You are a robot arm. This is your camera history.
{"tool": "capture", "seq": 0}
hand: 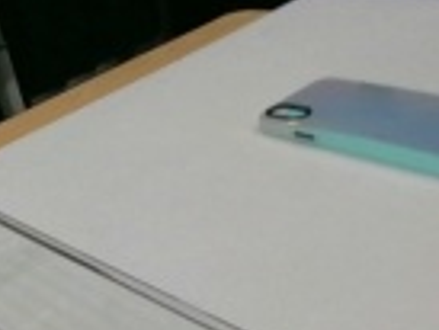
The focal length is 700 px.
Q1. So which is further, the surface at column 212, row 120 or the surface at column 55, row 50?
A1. The surface at column 55, row 50.

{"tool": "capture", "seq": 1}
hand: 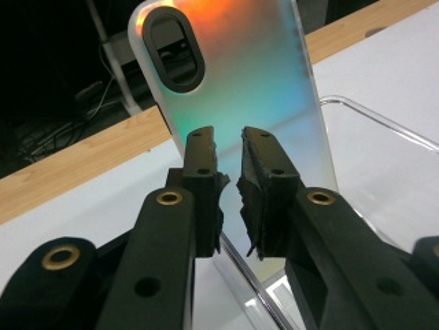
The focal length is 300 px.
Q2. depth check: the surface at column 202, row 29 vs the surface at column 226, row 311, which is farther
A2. The surface at column 226, row 311.

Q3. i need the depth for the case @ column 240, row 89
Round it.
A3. 13 centimeters.

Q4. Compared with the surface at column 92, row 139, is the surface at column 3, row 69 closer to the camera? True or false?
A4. False.

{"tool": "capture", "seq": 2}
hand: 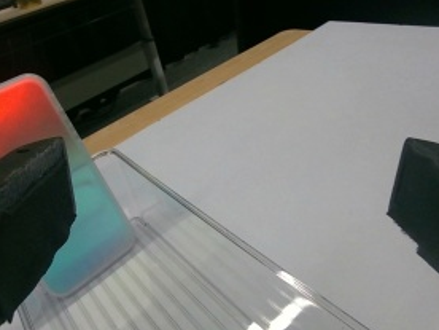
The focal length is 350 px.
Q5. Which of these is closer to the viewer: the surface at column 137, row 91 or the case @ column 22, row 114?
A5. The case @ column 22, row 114.

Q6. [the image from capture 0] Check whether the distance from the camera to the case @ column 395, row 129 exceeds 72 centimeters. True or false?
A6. False.

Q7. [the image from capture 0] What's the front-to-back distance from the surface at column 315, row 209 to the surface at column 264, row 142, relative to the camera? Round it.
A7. 8 centimeters.

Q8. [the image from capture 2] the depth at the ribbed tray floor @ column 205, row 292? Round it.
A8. 23 centimeters.

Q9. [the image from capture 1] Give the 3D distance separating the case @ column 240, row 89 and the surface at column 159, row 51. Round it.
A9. 4 centimeters.

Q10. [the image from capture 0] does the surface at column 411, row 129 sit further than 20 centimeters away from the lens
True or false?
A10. True.

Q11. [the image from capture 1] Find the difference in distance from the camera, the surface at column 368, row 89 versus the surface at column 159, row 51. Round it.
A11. 17 centimeters.

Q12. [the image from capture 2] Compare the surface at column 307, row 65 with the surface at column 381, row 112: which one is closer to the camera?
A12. The surface at column 381, row 112.

